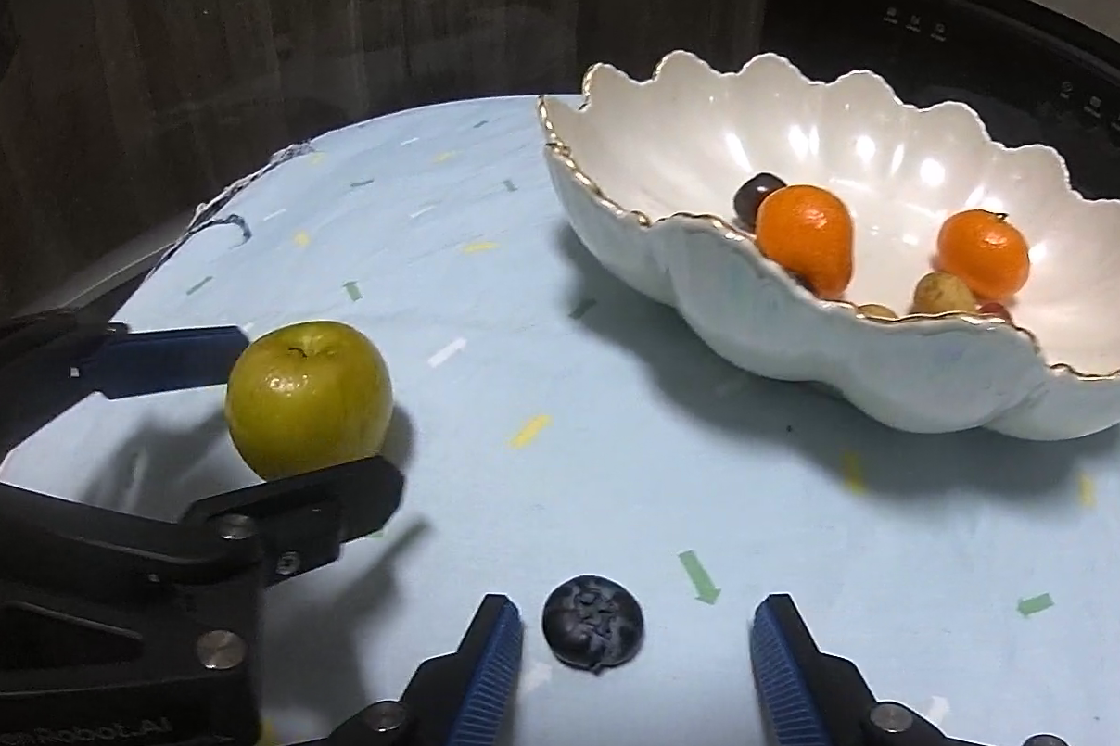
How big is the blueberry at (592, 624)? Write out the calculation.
Actual size ≈ 2.2 cm
Edges: (548, 646), (637, 602)
Size in pixels = √((637 − 548)² + (646 − 602)²) = 99 px
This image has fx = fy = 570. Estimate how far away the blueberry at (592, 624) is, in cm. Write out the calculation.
Distance = focal length × actual size / size in pixels = 570 × 2.2 / 99 = 12.7 cm
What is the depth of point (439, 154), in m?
0.303
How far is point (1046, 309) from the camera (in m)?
0.213
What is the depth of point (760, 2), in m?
0.493
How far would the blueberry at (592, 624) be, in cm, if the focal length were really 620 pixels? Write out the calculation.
Distance = focal length × actual size / size in pixels = 620 × 2.2 / 99 = 13.8 cm
